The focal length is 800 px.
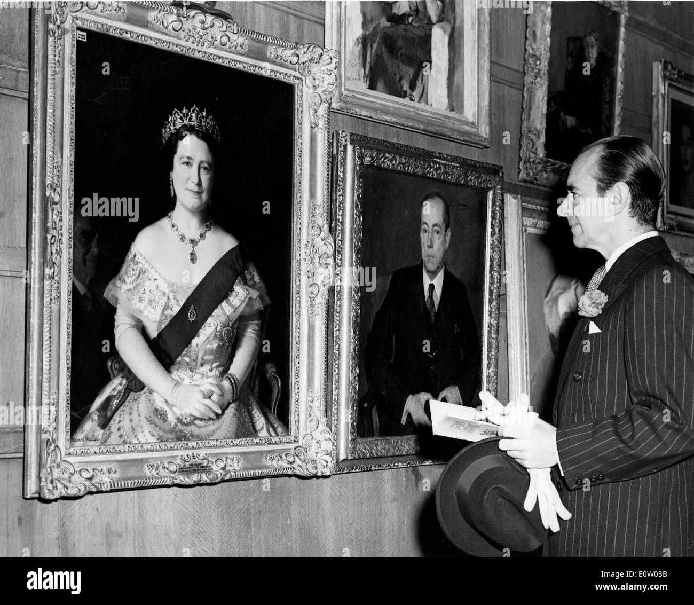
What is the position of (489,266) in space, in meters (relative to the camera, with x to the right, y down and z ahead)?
(0.72, -0.18, 4.06)

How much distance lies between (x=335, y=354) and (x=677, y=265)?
1408 millimetres

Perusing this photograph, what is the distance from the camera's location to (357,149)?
11.2 ft

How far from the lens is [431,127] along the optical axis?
12.5 ft

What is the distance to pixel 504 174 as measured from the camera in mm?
4203

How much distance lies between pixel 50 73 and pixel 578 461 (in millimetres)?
2037

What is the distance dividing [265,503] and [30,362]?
1137 millimetres

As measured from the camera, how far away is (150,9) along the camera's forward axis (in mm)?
2811

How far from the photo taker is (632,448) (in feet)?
7.66

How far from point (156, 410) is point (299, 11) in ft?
5.80

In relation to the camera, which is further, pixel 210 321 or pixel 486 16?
pixel 486 16

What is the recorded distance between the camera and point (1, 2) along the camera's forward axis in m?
2.58

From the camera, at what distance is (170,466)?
9.21 feet

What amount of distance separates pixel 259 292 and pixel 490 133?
173 centimetres

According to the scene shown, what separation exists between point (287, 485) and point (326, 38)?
188 cm

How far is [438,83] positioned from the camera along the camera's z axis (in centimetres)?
386

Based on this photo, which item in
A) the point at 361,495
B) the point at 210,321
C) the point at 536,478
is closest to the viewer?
the point at 536,478

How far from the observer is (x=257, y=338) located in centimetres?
312

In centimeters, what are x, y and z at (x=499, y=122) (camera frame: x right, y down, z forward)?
(81, -95, 423)

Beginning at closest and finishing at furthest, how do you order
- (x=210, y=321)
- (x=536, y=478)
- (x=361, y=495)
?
1. (x=536, y=478)
2. (x=210, y=321)
3. (x=361, y=495)

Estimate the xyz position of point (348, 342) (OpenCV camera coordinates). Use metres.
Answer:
(0.01, 0.17, 3.38)

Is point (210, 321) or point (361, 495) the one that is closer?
point (210, 321)

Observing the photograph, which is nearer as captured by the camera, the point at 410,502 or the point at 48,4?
the point at 48,4
